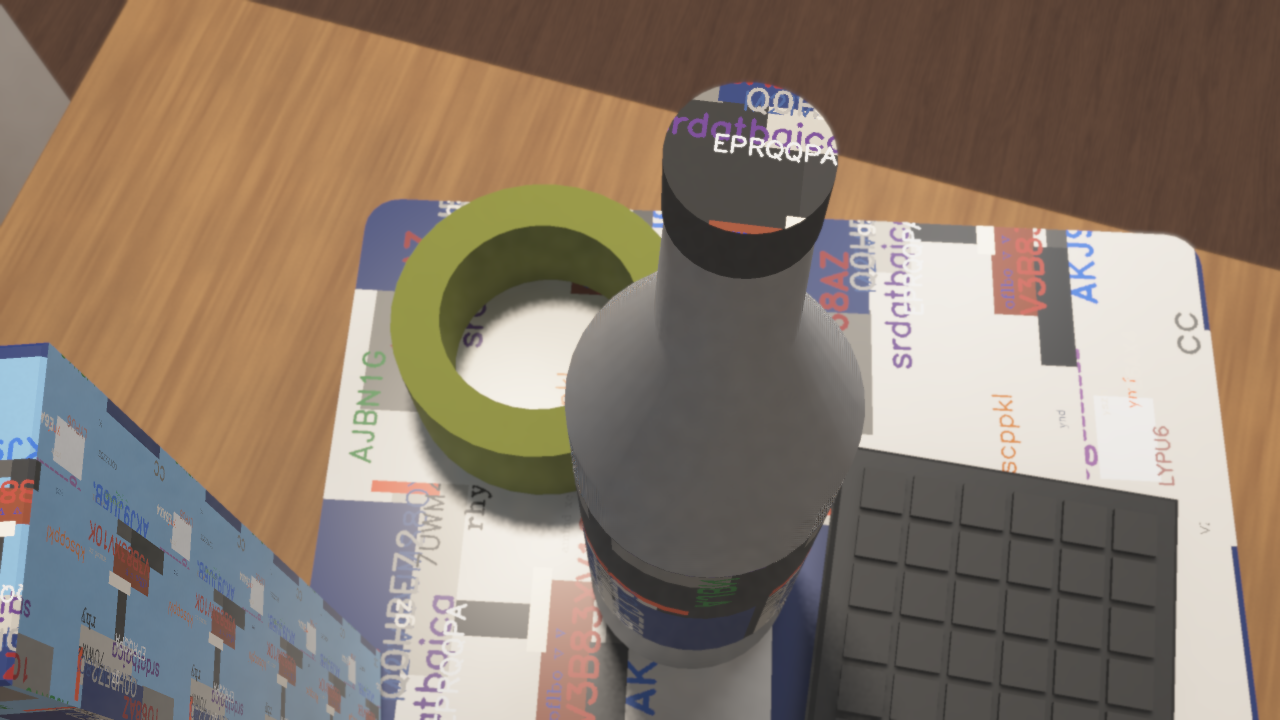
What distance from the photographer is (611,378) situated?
0.983ft

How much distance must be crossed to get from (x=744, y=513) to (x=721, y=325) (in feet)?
0.230

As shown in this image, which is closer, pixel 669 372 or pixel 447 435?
pixel 669 372

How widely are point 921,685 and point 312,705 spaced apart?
0.710 feet

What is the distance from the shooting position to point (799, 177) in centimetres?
21.9

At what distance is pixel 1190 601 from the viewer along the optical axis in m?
0.494

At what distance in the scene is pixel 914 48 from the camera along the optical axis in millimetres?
1724

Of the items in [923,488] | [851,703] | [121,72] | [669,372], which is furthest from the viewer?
[121,72]

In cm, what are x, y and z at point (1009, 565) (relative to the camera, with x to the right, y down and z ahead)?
(13.8, 7.7, 48.2)

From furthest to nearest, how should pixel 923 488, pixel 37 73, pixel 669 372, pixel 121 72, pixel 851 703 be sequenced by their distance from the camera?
pixel 37 73
pixel 121 72
pixel 923 488
pixel 851 703
pixel 669 372

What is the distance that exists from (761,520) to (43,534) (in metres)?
0.161

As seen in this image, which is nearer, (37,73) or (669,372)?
(669,372)

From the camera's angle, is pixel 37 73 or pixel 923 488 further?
pixel 37 73

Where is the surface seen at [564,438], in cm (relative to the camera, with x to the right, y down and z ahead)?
(-2.7, 2.8, 46.9)

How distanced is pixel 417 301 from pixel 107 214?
16.7 centimetres

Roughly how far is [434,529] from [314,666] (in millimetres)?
127

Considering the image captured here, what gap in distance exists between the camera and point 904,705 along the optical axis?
0.463 meters

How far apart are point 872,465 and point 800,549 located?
0.152 metres

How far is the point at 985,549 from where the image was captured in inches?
19.07

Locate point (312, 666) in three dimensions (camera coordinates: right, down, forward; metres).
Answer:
(-0.096, 0.090, 0.378)

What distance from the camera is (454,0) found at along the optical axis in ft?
5.757

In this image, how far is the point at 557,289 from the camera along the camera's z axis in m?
0.545

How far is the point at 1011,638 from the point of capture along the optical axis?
0.475 metres
